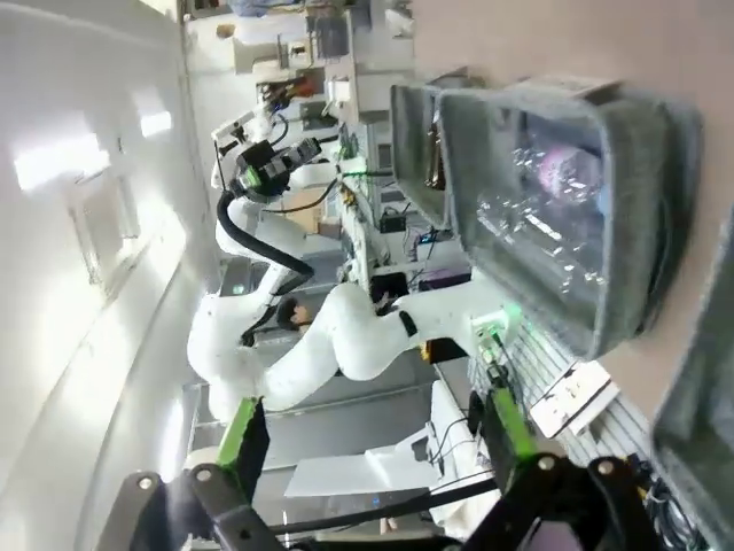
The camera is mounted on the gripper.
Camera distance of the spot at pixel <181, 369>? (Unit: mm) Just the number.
3769
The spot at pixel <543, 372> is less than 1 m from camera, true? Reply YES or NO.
YES
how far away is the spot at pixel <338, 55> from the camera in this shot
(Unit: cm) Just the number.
195.6
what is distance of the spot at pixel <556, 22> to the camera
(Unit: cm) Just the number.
35.7
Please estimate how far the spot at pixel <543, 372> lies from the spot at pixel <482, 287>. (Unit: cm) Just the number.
23.4
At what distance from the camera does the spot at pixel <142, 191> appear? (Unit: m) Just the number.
3.300
